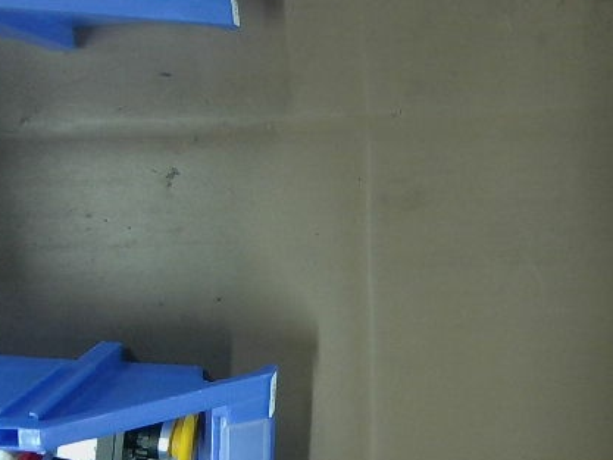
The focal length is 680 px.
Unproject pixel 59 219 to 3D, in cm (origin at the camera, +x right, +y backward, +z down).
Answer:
(-15.5, -44.3, -0.6)

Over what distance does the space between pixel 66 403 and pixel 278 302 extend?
0.460 ft

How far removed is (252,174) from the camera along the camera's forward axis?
43.0 cm

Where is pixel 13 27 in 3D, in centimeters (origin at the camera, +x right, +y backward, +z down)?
(-14.4, -35.3, -10.0)

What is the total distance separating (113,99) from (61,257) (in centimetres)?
10.6

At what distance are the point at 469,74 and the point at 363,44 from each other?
67 millimetres

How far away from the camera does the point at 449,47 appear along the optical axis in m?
0.412

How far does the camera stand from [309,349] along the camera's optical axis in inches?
17.42

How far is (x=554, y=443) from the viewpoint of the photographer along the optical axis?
439mm

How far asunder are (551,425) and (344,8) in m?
0.300

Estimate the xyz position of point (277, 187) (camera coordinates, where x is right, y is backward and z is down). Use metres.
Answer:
(-0.018, -0.430, -0.027)

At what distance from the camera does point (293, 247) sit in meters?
0.435

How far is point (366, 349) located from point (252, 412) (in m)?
0.090

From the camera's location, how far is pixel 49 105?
434 mm

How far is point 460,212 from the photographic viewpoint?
1.392 ft

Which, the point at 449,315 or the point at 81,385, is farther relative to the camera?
the point at 449,315

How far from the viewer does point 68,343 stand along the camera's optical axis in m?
0.453

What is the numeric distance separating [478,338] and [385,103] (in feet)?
0.532

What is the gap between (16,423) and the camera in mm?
320

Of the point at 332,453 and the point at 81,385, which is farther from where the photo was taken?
the point at 332,453
